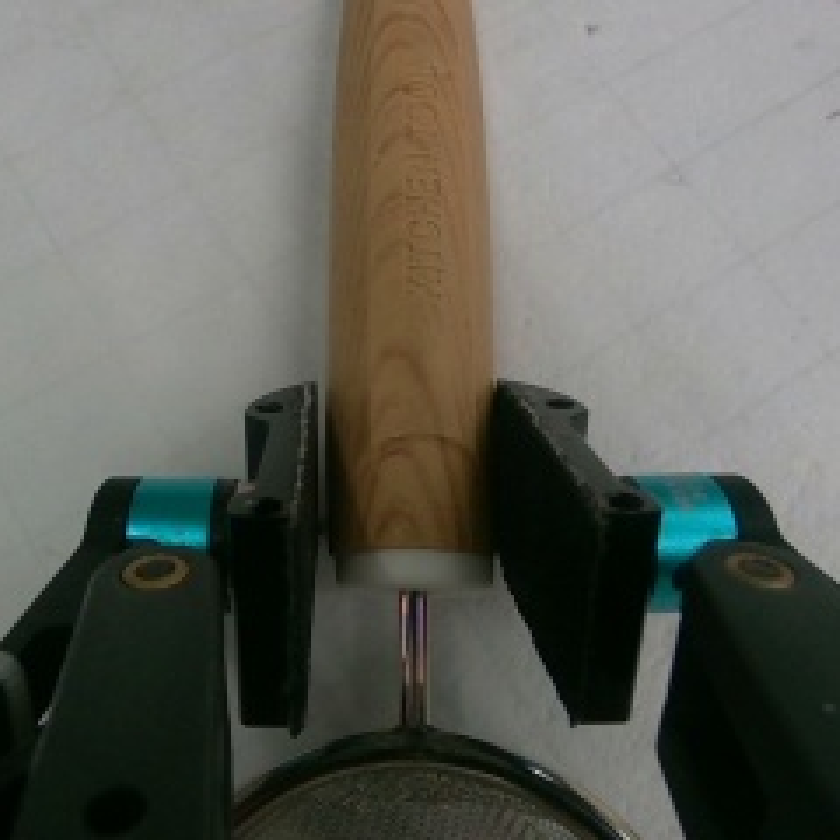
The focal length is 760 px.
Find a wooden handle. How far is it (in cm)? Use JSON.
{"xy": [407, 271], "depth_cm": 9.5}
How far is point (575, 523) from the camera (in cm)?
7.0
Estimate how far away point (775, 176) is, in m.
0.133
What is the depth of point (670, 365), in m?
0.123
